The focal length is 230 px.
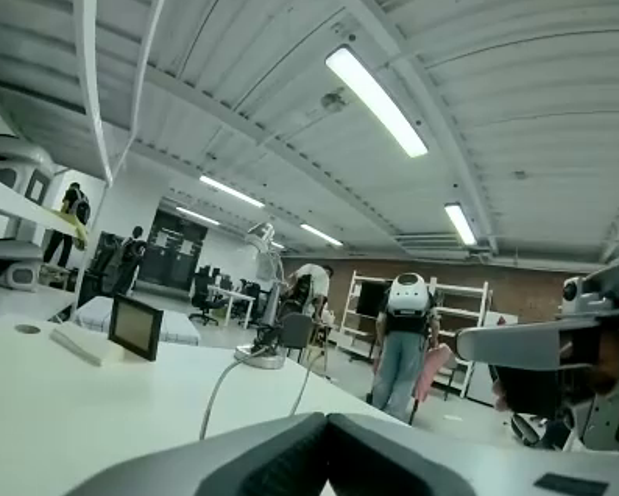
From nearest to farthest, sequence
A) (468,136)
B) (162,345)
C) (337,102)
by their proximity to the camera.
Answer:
(162,345)
(337,102)
(468,136)

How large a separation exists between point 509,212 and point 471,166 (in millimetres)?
1265

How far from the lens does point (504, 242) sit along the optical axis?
3535 millimetres

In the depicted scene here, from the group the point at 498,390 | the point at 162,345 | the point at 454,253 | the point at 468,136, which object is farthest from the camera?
the point at 454,253

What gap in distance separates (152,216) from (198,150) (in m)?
1.764

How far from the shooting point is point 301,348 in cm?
242.8

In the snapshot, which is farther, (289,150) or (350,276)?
(350,276)

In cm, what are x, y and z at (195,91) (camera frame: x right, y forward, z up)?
(-122.9, 229.9, 174.9)

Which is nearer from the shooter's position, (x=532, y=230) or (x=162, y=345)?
(x=162, y=345)

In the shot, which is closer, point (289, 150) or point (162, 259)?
point (289, 150)

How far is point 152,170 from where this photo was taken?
4.181 meters

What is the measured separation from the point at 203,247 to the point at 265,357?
184.09 inches

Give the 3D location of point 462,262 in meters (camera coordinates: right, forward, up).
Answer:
(3.084, 4.256, -0.210)

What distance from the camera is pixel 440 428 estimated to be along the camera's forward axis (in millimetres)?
1759

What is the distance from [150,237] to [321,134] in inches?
150.09

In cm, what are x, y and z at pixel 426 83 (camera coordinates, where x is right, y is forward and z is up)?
(85.3, 154.7, 128.2)

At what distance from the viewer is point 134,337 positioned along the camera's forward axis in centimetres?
41.4

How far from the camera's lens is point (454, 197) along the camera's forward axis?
300.2 centimetres

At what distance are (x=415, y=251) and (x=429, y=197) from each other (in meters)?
1.672

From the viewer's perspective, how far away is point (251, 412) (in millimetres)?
315

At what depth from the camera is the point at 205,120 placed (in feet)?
9.363

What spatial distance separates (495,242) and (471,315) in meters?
1.350

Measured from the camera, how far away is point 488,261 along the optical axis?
12.508 ft
